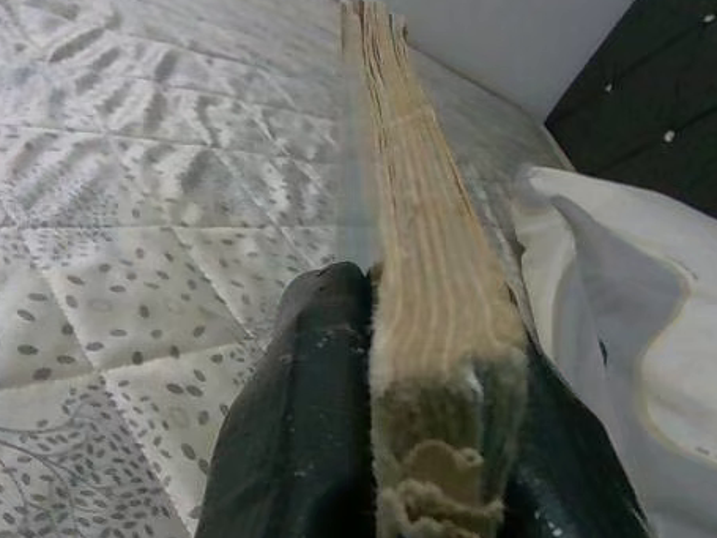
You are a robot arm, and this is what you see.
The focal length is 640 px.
### Can you estimate how far point <76, 90> is from point <322, 163>?
a: 14 cm
b: 24 cm
c: 40 cm
b

### Judging from the image, how far is point <308, 183> from point <5, 38>?
a: 14 cm
b: 27 cm
b

### Depth of point <494, 297> from the viewer?
a: 7 cm
b: 4 cm
a

### the depth at point <322, 163>?
a: 63 cm
b: 112 cm
a

### Let me know whether point <76, 90> is farther from the camera than 25 cm.
a: No
b: Yes
b

### Is point <308, 183> nearer than 80 cm to the camera or not?
a: Yes
b: No
a

